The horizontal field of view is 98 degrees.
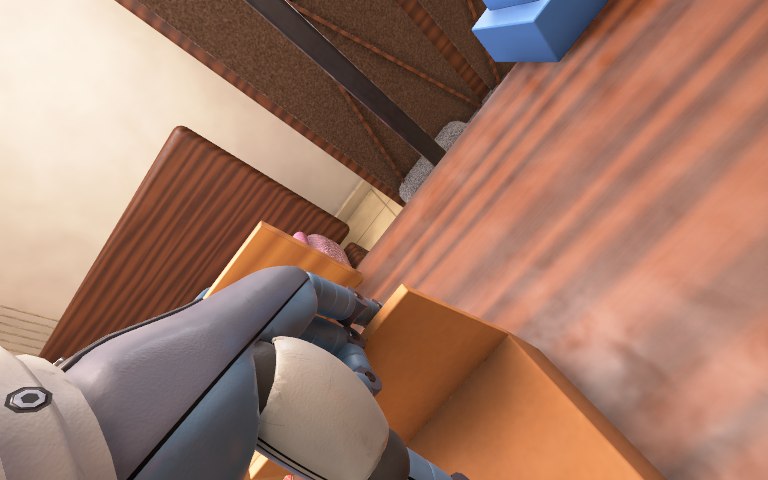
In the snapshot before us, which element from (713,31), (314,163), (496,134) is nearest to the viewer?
(713,31)

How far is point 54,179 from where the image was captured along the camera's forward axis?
72.71 inches

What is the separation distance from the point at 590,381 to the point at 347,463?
0.206m

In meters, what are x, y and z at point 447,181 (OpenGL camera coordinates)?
(0.082, 0.076, -0.432)

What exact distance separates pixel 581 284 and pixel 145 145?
2322mm

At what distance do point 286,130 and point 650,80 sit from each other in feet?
6.889

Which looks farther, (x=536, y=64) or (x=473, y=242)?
(x=536, y=64)

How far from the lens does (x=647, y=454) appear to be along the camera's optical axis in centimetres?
18.2

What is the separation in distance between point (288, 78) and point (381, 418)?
51.26 inches

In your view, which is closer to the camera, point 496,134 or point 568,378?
point 568,378

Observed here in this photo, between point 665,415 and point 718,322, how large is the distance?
0.195 feet

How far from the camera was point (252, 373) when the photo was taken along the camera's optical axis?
6.8 cm

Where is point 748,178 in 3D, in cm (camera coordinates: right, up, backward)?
(22.3, 3.8, -20.5)

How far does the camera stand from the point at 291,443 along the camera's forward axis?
7.0 centimetres

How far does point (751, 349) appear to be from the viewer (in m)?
0.172

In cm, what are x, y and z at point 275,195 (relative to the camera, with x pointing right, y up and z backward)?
(-54.4, 22.3, -167.4)

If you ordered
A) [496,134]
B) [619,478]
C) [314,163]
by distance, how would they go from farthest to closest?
[314,163]
[496,134]
[619,478]

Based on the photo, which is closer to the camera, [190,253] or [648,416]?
[648,416]

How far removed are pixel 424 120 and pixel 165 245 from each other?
134.9 centimetres

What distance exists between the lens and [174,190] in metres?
1.514

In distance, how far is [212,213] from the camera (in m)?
1.614

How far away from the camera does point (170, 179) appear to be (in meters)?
1.489

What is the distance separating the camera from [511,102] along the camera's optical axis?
0.409 meters
